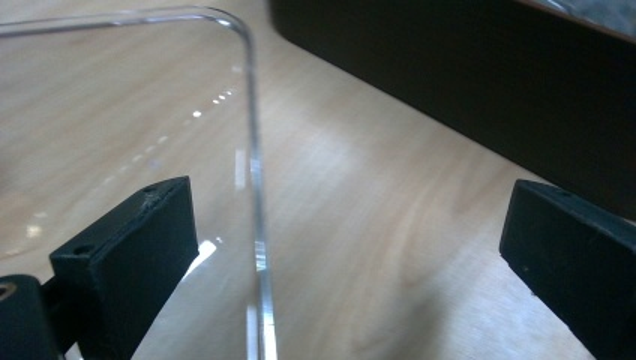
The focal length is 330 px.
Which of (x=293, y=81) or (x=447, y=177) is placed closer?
(x=447, y=177)

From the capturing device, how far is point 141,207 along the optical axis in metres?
0.068

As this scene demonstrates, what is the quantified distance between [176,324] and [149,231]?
6.3cm

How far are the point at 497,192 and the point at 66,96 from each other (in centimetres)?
21.7

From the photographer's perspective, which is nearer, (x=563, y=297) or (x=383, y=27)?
(x=563, y=297)

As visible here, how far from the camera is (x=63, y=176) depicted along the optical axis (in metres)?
0.145

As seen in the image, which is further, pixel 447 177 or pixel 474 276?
pixel 447 177

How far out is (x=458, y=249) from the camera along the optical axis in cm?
12.5

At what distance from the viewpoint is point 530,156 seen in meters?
0.135

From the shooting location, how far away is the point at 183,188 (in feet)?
0.258

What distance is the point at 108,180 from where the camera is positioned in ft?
0.471

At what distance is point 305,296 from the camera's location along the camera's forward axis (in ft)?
0.386

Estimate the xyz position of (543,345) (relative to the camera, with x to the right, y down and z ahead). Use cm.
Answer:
(7.5, 5.5, 10.8)

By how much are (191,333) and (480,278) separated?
0.105 metres

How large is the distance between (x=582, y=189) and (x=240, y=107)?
15.5 cm

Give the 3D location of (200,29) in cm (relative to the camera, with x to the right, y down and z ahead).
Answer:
(-7.2, -9.2, 19.7)

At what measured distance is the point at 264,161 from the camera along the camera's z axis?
0.147 m
